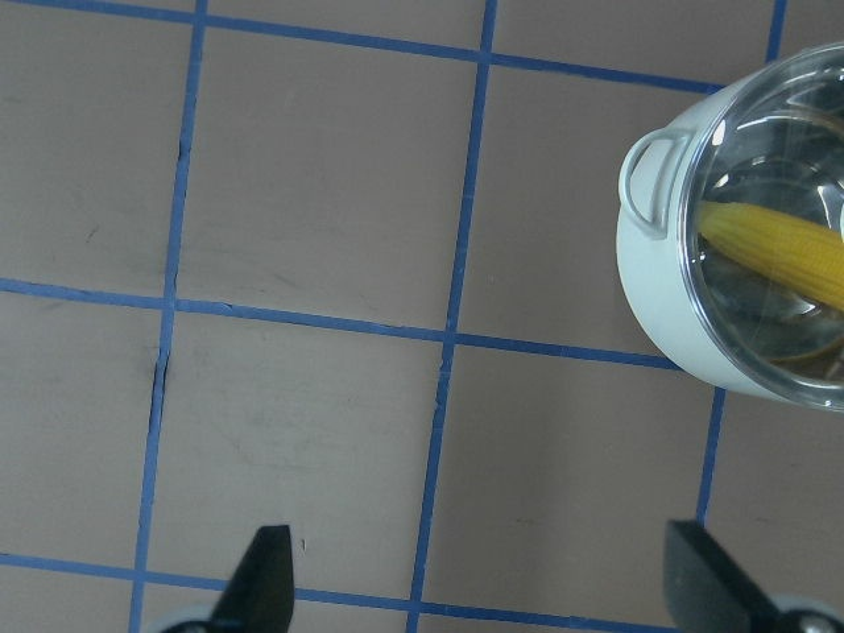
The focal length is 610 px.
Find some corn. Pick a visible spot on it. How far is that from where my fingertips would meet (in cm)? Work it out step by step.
Where the fingertips would meet: pixel (472, 537), depth ≈ 16.0 cm
Corn: pixel (795, 251), depth ≈ 43.5 cm
Ahead = object depth - fingertip depth = 43.5 - 16.0 = 27.5 cm
Right of the fingertips ≈ 25.1 cm
Down from the fingertips ≈ -10.4 cm
Straight-line distance = √(ahead² + right² + down²) = √(27.5² + 25.1² + (-10.4)²) = 38.7 cm
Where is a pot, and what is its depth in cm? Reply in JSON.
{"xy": [752, 322], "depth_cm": 47.7}
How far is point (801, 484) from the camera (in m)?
0.537
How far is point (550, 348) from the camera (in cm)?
52.6
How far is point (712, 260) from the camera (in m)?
0.463
